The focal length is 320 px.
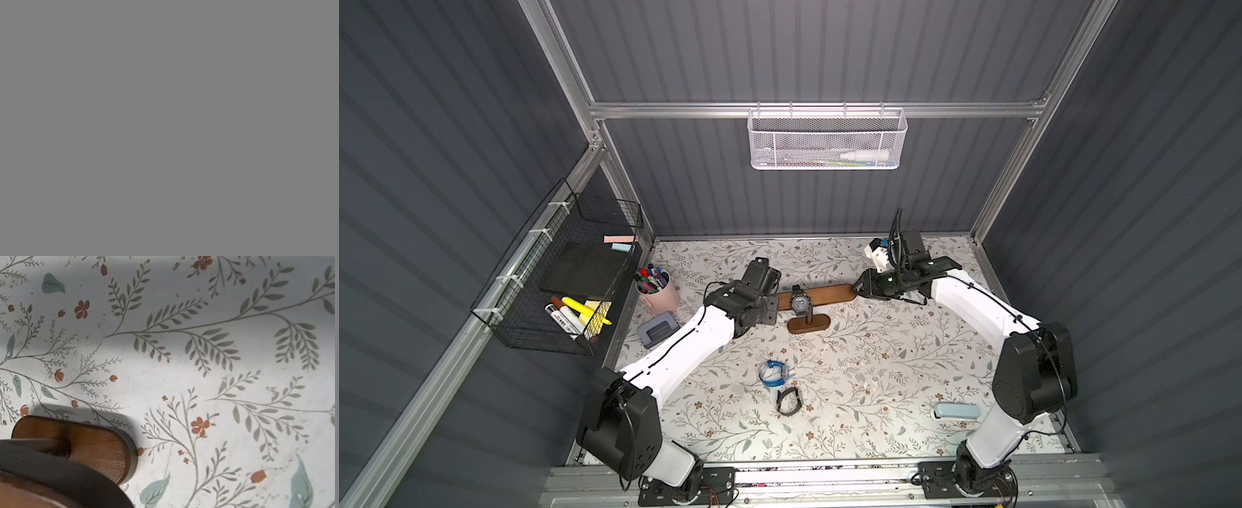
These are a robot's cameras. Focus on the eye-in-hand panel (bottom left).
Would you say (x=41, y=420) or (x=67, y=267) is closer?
(x=41, y=420)

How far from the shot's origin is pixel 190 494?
0.238 meters

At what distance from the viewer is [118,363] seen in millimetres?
267

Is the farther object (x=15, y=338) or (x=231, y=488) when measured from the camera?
(x=15, y=338)

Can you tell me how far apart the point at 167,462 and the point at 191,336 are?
9.1 cm

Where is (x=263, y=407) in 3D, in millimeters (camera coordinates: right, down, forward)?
(60, 17, 231)

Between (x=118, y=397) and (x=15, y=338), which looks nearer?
(x=118, y=397)

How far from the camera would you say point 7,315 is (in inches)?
12.38

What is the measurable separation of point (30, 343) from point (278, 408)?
227 millimetres

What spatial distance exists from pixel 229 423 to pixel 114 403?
0.092 m

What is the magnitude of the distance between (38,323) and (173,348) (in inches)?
5.66

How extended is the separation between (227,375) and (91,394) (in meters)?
0.114

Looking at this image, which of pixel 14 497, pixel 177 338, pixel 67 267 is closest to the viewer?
pixel 14 497

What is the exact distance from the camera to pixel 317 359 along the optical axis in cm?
22.5

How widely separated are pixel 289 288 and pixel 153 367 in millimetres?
102

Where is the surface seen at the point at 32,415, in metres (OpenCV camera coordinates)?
(-0.126, 0.029, 0.273)

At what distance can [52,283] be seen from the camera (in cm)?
29.8

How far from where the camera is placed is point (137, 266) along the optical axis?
27.1 cm

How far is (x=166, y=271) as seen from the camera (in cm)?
26.2

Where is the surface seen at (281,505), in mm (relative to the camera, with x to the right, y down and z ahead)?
(70, 75, 221)

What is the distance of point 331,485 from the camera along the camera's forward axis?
0.704 feet

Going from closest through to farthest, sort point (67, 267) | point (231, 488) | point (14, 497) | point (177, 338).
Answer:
point (14, 497) < point (231, 488) < point (177, 338) < point (67, 267)

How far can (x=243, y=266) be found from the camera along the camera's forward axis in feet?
0.801
